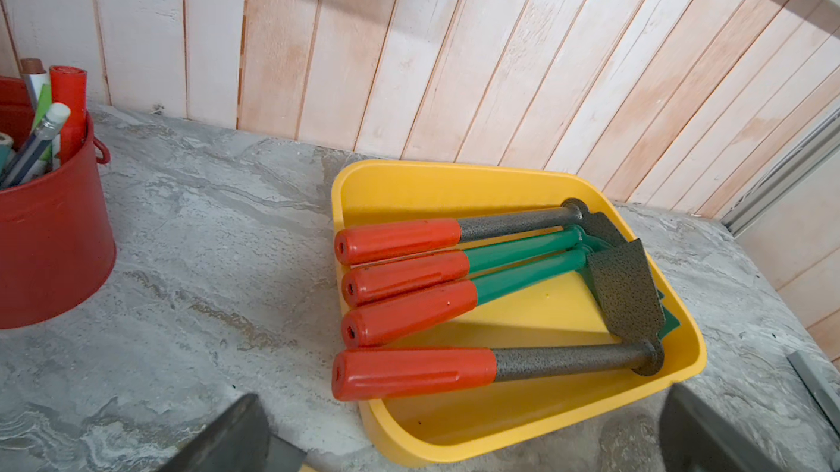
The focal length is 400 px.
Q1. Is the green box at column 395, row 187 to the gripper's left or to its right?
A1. no green box in this image

Q2. Locate the storage box with one point.
A2. column 428, row 178

